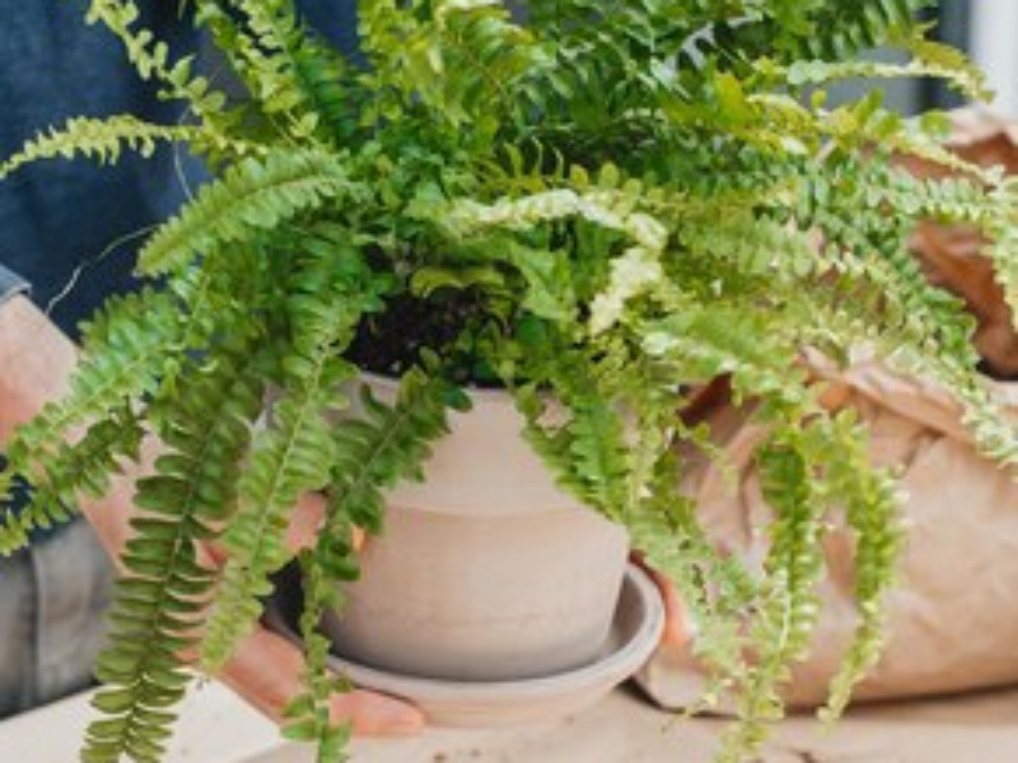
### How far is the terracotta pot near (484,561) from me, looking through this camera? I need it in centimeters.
It's 137.1 cm away.

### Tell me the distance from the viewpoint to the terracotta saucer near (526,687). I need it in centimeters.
That's 139.3 cm.

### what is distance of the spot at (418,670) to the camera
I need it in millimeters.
The spot at (418,670) sits about 1399 mm away.

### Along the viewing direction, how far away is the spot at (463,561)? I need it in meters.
Looks like 1.370 m.

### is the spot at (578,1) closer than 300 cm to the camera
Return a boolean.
true

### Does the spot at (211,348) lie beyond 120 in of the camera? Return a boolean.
false

